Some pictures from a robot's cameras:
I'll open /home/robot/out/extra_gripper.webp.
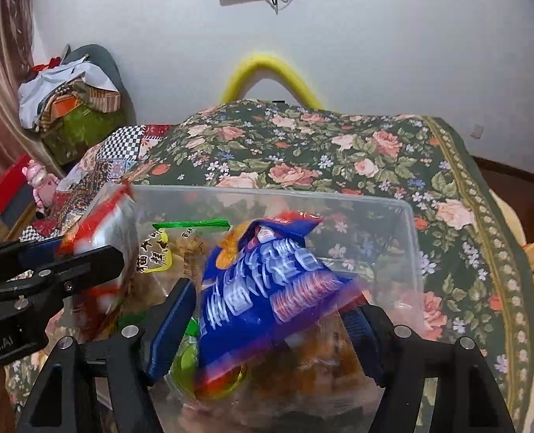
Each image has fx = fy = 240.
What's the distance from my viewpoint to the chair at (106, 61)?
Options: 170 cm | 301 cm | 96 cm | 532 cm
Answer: 96 cm
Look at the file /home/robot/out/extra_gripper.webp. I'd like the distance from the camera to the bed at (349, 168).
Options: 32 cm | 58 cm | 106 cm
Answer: 32 cm
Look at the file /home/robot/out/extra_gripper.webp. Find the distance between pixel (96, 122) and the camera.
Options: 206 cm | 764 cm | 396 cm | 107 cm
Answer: 107 cm
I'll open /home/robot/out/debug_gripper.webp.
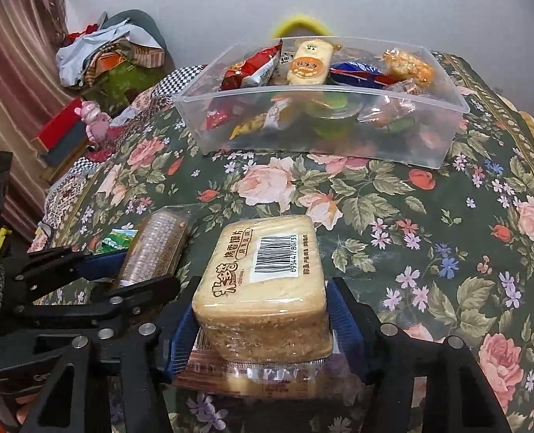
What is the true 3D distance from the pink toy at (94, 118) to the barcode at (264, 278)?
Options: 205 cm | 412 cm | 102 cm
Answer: 102 cm
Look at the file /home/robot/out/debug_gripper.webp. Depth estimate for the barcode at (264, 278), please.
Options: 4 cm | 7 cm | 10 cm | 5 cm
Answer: 10 cm
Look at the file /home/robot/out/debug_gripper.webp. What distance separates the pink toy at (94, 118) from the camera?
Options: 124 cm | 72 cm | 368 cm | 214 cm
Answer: 72 cm
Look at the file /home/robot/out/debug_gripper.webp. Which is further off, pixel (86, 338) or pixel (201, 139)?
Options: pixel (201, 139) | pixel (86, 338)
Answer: pixel (201, 139)
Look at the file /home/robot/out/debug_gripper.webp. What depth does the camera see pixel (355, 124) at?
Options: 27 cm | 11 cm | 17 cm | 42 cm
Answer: 17 cm
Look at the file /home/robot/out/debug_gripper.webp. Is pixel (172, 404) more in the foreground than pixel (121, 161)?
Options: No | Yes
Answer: Yes
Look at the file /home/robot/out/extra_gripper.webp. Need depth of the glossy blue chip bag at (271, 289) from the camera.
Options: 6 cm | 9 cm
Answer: 9 cm
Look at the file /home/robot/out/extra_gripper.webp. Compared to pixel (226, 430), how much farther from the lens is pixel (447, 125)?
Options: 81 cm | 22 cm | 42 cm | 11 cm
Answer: 22 cm
